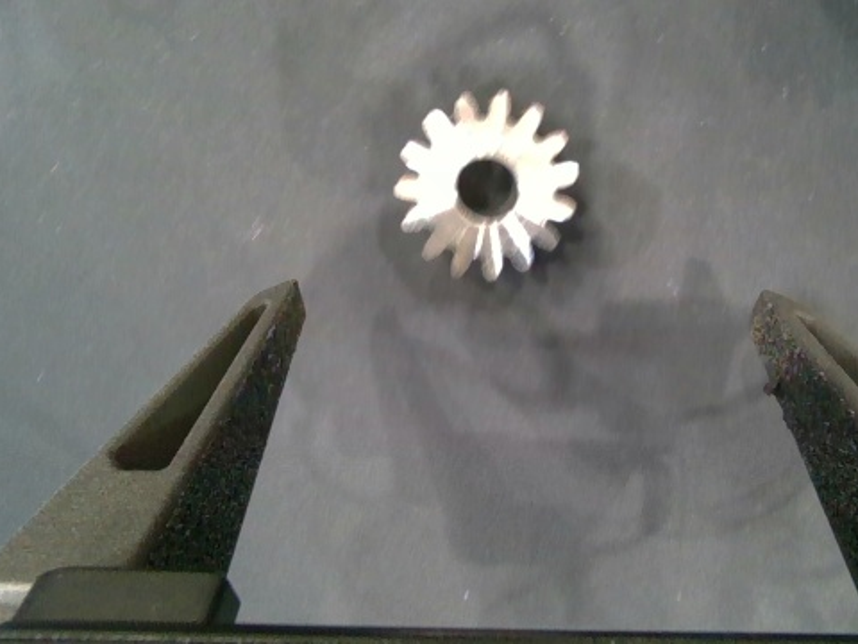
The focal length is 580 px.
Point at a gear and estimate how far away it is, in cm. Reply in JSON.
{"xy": [488, 179], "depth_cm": 15.5}
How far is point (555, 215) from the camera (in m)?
0.142
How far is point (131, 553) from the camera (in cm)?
6.6
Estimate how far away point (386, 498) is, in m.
0.195
